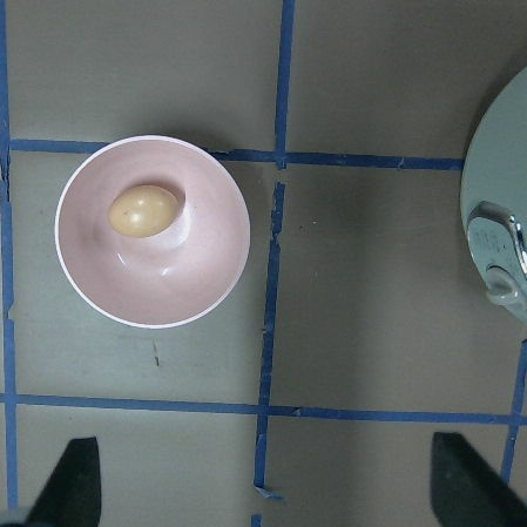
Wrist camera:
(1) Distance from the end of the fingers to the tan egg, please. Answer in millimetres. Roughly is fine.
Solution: 306
